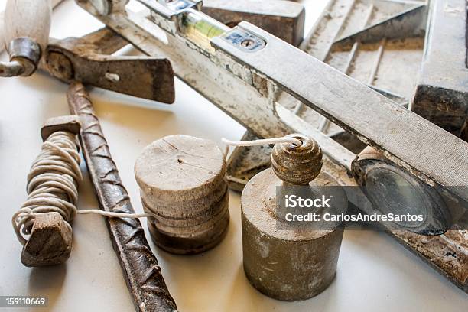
**Question:** Work out how long the mason's tool at (279, 238) is. Roughly is fine.
**Answer:** 3 inches

**Question:** For a 4 inches opening, is the mason's tool at (279, 238) narrow enough? Write 1 for yes and 0 for no.
**Answer:** 1

